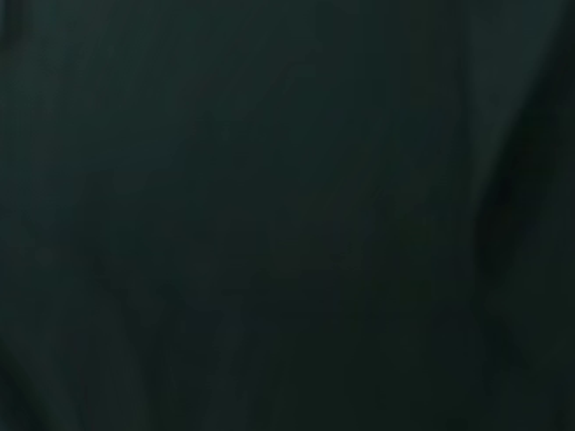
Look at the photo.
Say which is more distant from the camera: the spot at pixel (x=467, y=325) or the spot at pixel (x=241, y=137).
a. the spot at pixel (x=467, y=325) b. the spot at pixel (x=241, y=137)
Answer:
b.
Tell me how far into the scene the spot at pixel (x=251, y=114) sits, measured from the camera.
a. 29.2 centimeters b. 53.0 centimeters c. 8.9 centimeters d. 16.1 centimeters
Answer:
a.
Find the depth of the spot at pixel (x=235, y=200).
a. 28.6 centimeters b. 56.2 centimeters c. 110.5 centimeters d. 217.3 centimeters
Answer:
a.
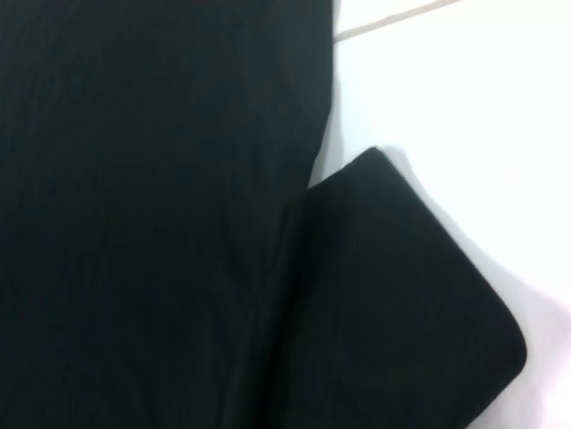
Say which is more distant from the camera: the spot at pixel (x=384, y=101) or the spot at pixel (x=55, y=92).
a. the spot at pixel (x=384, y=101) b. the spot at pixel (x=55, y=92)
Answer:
b.
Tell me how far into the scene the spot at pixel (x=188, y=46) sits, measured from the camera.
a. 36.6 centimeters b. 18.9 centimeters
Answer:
a.
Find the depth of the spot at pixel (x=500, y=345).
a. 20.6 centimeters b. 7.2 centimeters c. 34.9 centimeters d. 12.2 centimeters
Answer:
a.
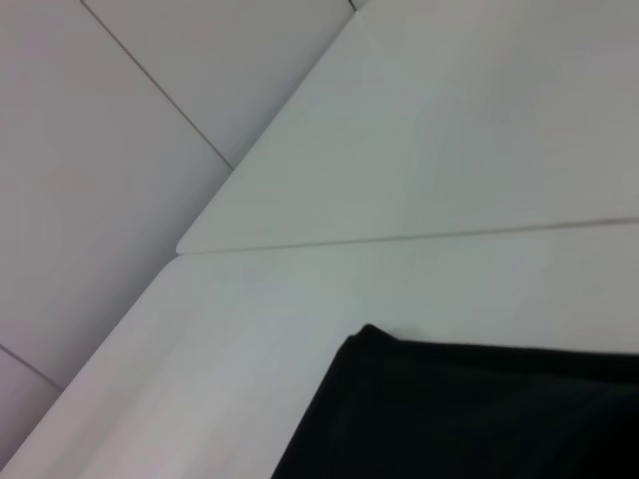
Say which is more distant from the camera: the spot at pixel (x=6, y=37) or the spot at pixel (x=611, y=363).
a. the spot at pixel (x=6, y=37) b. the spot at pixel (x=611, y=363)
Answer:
a.
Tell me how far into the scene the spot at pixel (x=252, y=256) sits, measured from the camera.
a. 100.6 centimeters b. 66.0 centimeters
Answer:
b.
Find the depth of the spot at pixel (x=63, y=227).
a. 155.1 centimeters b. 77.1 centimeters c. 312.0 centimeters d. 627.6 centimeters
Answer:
b.
